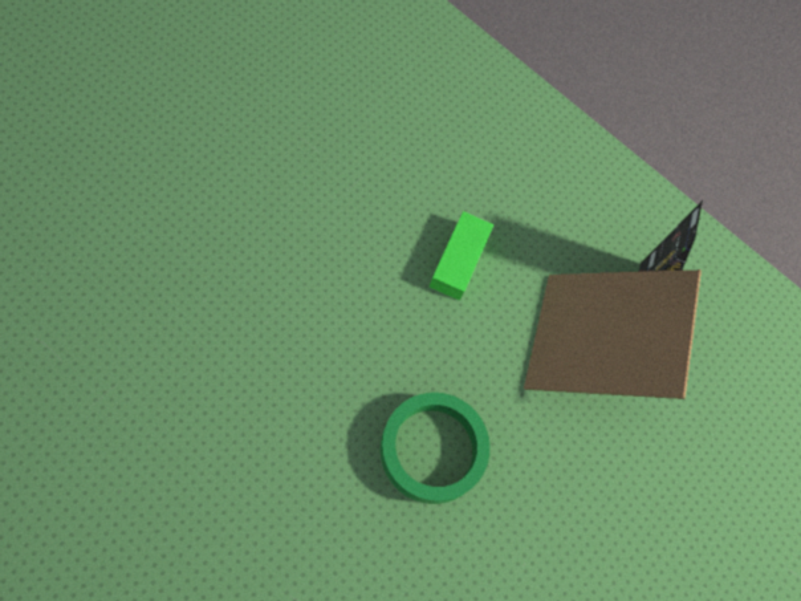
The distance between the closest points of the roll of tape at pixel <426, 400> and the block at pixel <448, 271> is 11 centimetres.
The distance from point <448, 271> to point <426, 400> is 14 centimetres.
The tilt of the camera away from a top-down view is 24 deg.
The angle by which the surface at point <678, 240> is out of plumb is 0 deg.
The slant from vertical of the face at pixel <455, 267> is 90 deg.
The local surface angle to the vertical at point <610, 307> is 51 deg.
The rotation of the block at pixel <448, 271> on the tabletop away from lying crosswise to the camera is 67 deg.
